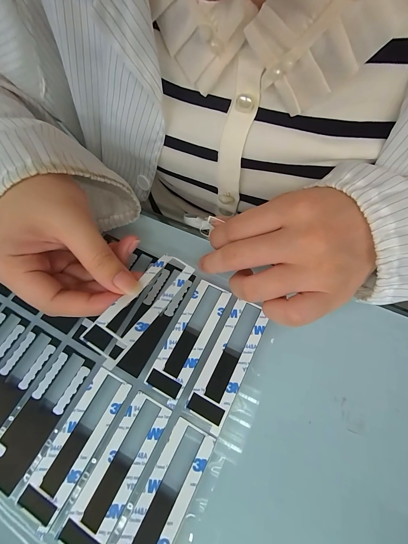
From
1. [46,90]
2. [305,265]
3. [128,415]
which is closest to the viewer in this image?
[305,265]

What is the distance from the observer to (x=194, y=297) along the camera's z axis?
0.645ft

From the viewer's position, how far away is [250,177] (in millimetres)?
211

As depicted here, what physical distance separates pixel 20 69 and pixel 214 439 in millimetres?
334

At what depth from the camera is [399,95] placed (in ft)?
0.474

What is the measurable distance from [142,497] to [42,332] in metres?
0.131

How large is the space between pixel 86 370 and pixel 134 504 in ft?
0.280

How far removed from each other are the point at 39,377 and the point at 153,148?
8.12 inches

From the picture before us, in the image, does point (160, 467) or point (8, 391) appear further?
point (8, 391)

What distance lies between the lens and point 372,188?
0.496 feet

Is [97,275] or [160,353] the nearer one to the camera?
[97,275]

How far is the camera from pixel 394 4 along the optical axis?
0.391ft

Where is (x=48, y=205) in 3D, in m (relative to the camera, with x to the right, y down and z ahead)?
(-0.095, -0.040, 0.151)

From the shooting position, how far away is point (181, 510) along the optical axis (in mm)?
144

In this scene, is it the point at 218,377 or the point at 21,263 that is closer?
the point at 21,263

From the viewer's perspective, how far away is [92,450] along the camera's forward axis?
15.9 cm

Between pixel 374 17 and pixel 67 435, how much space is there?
295mm

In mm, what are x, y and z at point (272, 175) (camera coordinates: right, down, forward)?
(56, -79, 203)

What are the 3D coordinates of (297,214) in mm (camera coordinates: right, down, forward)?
(52, -32, 140)

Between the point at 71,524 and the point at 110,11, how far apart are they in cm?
30.5

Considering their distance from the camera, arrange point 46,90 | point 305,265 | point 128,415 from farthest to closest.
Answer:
point 46,90
point 128,415
point 305,265

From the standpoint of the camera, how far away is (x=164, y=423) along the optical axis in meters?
0.162

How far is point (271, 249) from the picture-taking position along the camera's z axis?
0.146 meters
